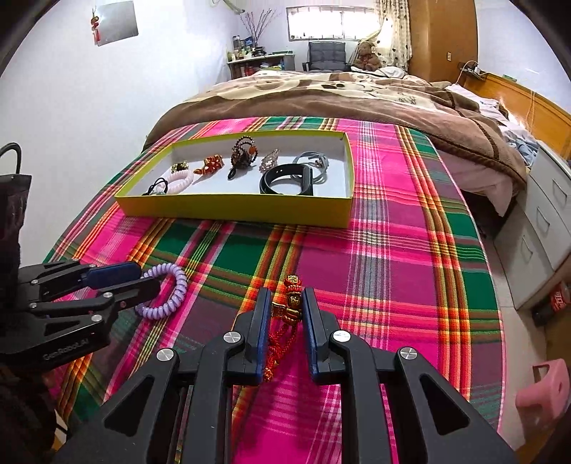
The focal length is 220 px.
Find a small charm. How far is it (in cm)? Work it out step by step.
Pixel: (244, 152)
Opposite edges: (231, 156), (254, 160)
Size in pixels = sqrt((254 - 231)^2 + (160 - 156)^2) = 23 px
Actual size ≈ 2.9 cm
Distance from the camera = focal length * actual size / size in pixels = 220 * 2.9 / 23 = 27.7 cm
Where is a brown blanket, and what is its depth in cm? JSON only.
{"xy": [450, 120], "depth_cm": 56.6}
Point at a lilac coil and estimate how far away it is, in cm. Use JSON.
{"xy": [165, 309], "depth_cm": 14.1}
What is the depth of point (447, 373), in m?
0.093
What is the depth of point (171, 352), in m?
0.064
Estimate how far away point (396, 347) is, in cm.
11.5
